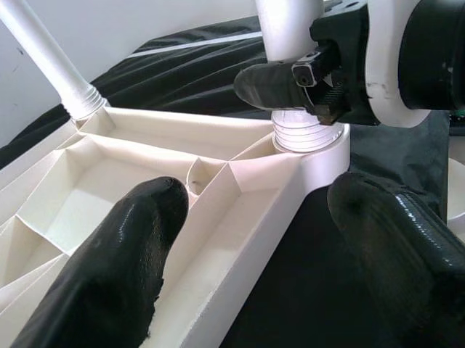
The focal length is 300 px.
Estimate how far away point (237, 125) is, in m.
0.250
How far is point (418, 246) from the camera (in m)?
0.061
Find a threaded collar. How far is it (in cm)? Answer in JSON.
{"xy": [306, 134], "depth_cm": 18.4}
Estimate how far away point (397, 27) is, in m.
0.107
